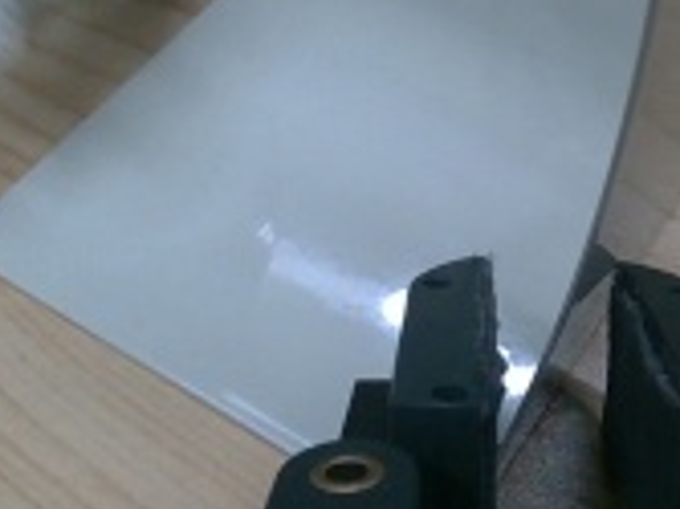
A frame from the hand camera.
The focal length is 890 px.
Prompt: Nearer to camera: the spot at [608, 303], or the spot at [242, 34]? Format: JSON
Response: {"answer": "spot at [608, 303]"}

Prompt: So how far away from us is the spot at [99, 474] in this picture in inches? Format: JSON
Response: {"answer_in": 4.5}

Prompt: From this vantage point, how far off is the spot at [221, 299] in inches? Format: JSON
Response: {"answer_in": 5.0}

Prompt: Estimate how far the spot at [242, 34] lies from the spot at [221, 299] in the physical scene. Measure in inches. Format: JSON
Response: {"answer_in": 2.1}

Prompt: From the spot at [99, 474], how far is the spot at [563, 429] in inches? Format: JSON
Response: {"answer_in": 2.3}

